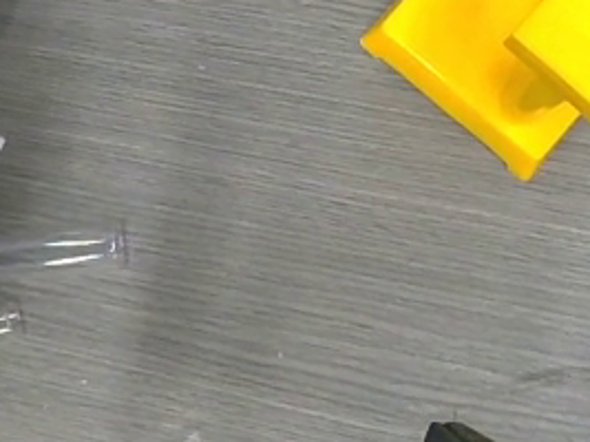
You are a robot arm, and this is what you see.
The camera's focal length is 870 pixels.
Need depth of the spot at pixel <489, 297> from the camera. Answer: 328 millimeters
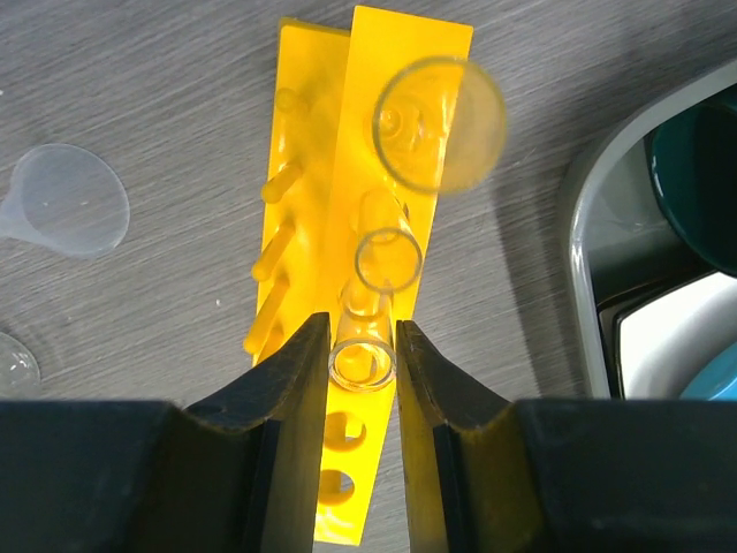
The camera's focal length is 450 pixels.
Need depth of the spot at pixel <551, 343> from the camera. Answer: 285 millimeters
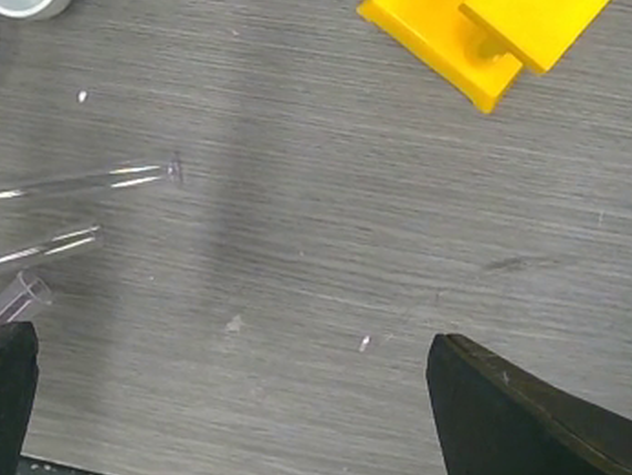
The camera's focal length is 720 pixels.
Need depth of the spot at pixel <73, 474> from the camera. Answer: 360 millimeters
